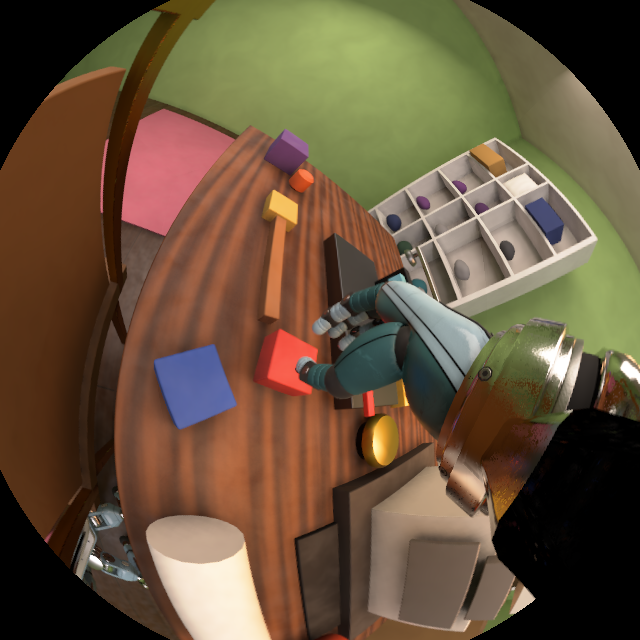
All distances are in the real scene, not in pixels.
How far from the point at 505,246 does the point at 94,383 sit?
185.2cm

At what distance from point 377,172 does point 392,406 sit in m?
2.650

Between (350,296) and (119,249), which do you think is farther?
(119,249)

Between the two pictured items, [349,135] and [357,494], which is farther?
[349,135]

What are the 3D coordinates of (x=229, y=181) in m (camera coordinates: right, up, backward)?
(-0.135, 0.206, -0.250)

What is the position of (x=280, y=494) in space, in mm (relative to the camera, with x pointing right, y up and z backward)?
(-39, -171, -157)

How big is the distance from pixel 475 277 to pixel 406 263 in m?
0.590

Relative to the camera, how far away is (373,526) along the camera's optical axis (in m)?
0.172

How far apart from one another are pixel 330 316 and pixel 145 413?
0.540 feet

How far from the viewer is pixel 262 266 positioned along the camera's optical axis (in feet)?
0.807

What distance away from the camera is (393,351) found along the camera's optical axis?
0.249ft

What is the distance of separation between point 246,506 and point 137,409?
0.124 m

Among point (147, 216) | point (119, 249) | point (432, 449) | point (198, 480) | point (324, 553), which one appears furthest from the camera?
point (147, 216)

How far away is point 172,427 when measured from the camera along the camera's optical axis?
122 mm

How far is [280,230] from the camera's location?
264 millimetres

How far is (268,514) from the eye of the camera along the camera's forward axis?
13.8 centimetres

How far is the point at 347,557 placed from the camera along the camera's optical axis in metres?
0.138

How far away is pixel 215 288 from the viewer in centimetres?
19.2

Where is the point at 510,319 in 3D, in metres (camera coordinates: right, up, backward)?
(1.569, 0.004, -1.258)

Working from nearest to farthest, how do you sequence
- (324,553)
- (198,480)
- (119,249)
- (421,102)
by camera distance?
(198,480), (324,553), (119,249), (421,102)

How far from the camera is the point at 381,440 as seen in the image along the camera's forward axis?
0.237 m

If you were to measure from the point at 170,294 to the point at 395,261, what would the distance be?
2.092 feet

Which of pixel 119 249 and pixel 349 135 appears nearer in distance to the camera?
pixel 119 249
